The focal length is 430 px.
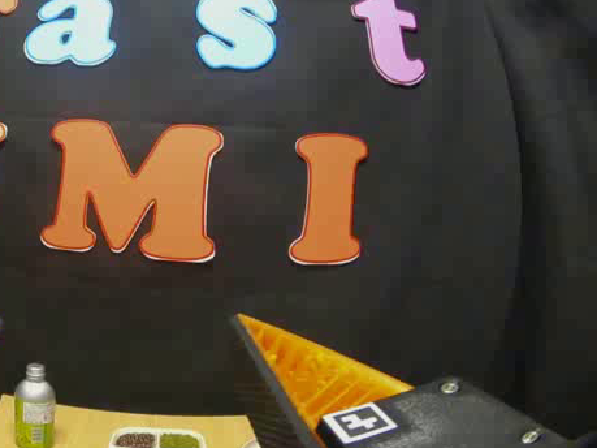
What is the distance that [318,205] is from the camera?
0.912 metres

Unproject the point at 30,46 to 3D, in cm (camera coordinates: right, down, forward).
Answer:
(-61.6, -48.6, 78.1)

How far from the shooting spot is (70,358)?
804 millimetres

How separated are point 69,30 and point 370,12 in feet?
2.516

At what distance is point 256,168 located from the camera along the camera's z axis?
883mm

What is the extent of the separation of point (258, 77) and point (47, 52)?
51.0 cm

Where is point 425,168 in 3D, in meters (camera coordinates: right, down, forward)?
(0.306, -0.129, 0.971)

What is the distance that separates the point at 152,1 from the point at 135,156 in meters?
0.450

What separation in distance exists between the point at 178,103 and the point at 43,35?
0.407 m

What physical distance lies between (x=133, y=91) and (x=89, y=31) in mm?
221

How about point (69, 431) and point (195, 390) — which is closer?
point (69, 431)

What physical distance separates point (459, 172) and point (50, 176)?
95.3 centimetres

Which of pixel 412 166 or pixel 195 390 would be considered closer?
pixel 195 390

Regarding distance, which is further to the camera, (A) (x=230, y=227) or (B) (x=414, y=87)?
(B) (x=414, y=87)

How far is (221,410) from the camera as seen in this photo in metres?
0.867

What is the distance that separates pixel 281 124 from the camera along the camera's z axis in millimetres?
897

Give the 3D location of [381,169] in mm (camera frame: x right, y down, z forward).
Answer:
(191, -127, 946)

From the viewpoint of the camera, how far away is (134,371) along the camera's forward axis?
830 millimetres

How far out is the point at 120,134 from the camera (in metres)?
0.824

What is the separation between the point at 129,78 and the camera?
32.73 inches

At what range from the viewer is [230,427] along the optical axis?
2.471ft
